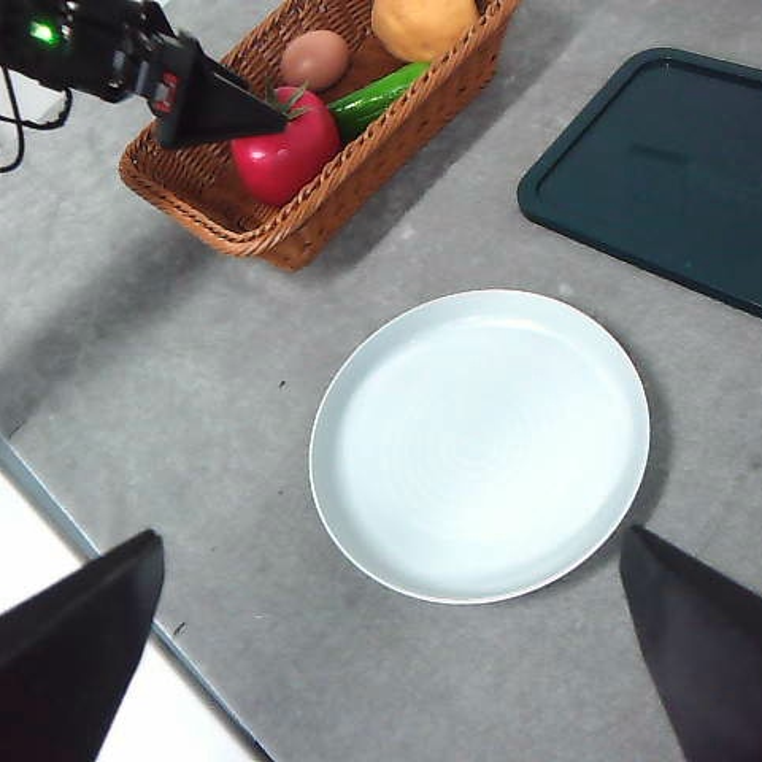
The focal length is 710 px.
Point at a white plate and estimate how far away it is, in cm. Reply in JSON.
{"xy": [480, 445], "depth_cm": 39.6}
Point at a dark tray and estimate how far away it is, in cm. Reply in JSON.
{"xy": [737, 184], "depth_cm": 42.6}
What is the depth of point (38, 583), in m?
0.45
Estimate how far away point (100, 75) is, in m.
0.40
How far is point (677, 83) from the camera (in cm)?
48.3
